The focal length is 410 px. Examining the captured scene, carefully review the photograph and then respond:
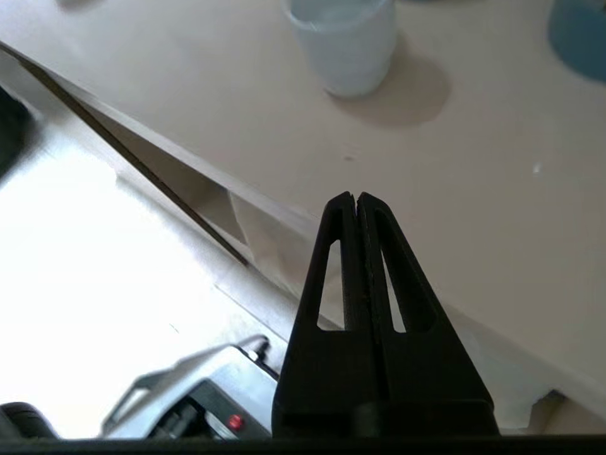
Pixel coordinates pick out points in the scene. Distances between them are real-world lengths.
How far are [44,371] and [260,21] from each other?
152.0 centimetres

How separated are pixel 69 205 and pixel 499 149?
74.04 inches

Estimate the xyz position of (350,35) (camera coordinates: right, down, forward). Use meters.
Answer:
(0.032, -0.129, 0.274)

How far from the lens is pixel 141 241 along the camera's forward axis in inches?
61.06

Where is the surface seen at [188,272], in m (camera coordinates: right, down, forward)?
(-0.386, 0.150, 1.416)

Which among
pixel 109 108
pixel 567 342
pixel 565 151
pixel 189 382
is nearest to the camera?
pixel 567 342

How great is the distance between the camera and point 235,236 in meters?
0.946

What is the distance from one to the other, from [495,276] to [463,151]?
0.311 feet

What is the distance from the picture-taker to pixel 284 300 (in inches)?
48.71

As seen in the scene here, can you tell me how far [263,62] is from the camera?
40.1 cm

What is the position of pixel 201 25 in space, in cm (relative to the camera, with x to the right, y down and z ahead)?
(-11.4, -22.6, 46.6)

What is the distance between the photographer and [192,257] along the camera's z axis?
1.436 metres

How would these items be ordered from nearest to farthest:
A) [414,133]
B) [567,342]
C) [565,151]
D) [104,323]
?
[567,342]
[565,151]
[414,133]
[104,323]

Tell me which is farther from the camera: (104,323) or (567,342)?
(104,323)

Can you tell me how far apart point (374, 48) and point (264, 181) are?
0.128 metres

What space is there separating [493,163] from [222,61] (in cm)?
28.7

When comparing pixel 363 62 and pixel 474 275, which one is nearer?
pixel 474 275

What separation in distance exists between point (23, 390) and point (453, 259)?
170.2 cm

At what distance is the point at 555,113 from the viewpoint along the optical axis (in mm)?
277

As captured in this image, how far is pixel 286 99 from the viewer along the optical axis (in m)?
0.367

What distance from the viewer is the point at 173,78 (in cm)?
43.5

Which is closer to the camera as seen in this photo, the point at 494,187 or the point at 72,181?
the point at 494,187

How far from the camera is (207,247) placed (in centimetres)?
142.9
